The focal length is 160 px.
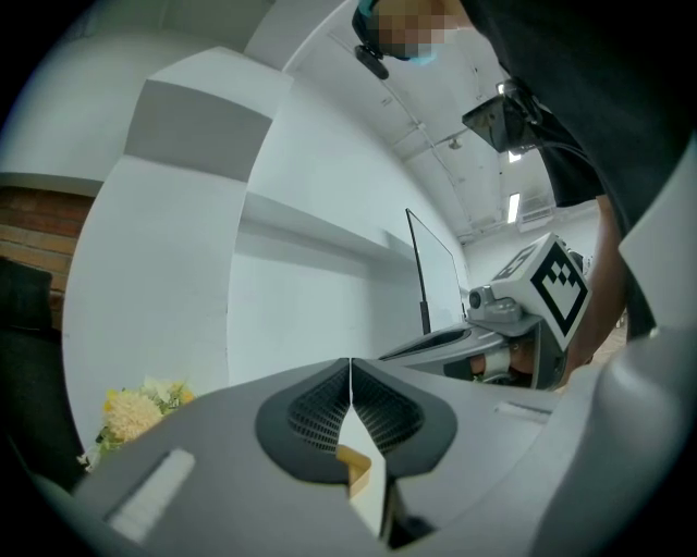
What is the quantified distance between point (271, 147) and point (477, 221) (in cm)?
484.5

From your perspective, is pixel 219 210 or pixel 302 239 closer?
pixel 219 210

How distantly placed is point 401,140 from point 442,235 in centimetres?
158.3

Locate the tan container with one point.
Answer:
(354, 461)

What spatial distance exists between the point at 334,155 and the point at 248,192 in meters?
0.612

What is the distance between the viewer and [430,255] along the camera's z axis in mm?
1058

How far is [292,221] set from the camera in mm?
606

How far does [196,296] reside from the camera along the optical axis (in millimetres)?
276

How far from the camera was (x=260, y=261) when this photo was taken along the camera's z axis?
56.4 centimetres

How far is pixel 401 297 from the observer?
1216 mm

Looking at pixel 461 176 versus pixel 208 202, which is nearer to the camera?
pixel 208 202

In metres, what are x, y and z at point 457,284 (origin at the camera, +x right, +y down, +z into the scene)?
(1.260, 0.072, 1.671)

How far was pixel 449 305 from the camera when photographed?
3.854ft

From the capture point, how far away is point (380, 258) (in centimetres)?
107.7

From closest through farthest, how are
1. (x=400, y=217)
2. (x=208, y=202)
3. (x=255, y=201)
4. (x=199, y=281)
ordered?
(x=199, y=281)
(x=208, y=202)
(x=255, y=201)
(x=400, y=217)

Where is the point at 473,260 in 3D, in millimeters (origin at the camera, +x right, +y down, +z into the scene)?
(3901, -548, 4369)

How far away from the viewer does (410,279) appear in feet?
4.606

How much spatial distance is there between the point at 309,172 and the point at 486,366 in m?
0.791
